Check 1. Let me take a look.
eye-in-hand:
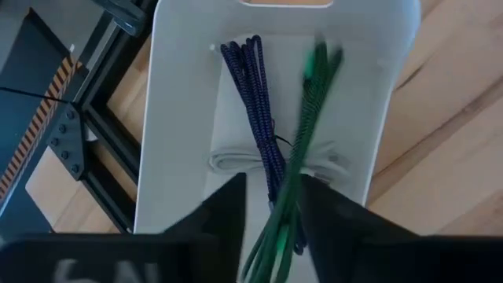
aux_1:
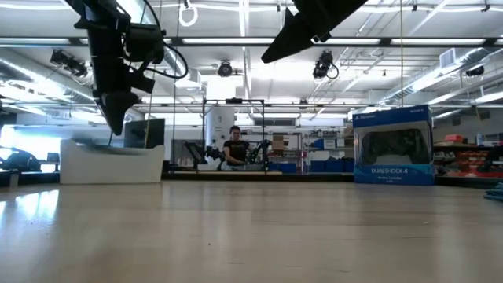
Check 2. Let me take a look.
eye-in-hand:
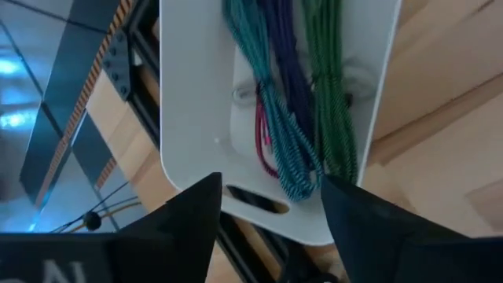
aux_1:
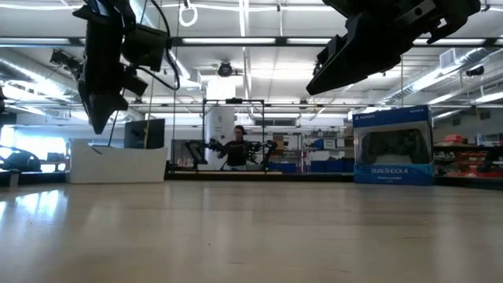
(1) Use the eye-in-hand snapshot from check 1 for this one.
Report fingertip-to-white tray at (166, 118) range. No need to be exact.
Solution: Roughly 4 inches.
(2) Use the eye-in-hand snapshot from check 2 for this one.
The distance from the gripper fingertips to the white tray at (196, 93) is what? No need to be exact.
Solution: Close to 5 inches.
